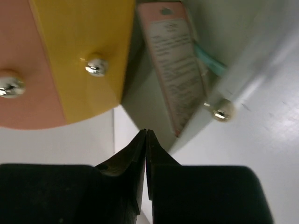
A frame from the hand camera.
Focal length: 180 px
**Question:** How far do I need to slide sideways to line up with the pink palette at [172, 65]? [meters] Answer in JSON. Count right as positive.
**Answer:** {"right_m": 0.024}

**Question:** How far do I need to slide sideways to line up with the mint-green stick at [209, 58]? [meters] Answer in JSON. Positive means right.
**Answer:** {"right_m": 0.066}

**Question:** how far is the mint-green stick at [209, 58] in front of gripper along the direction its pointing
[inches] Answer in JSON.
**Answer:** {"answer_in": 3.7}

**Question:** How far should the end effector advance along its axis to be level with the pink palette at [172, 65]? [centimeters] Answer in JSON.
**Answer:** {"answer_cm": 7.2}

